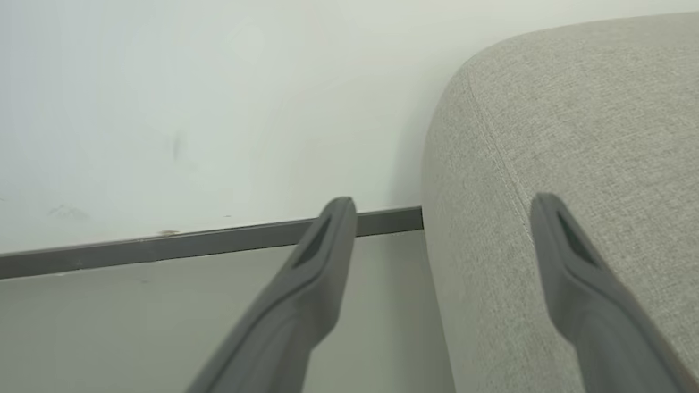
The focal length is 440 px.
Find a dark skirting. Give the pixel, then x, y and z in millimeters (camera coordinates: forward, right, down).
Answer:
(116,250), at (686, -330, 78)

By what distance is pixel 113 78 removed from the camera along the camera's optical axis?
1.631 feet

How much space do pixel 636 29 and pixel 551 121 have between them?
14.7 centimetres

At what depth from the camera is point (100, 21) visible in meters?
0.454

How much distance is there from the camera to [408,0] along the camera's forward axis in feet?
1.417

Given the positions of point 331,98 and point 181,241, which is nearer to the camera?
point 331,98

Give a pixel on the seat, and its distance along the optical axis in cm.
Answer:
[652,142], 21.0 cm

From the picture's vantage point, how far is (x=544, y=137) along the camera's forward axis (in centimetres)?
24.7

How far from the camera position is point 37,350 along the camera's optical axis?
61.1 cm

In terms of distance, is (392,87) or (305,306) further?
(392,87)

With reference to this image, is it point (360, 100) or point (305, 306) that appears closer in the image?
point (305, 306)

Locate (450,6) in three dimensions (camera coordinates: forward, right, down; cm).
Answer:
(43.4, 10.3, -19.3)

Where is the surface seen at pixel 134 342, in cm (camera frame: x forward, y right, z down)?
(59.8, -26.8, 18.5)

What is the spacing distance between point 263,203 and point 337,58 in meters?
0.242

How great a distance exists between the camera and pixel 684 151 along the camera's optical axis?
19.9 centimetres

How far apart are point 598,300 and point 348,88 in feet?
1.501

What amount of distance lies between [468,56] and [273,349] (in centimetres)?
46.1

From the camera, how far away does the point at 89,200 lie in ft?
2.031

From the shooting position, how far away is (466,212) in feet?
0.947
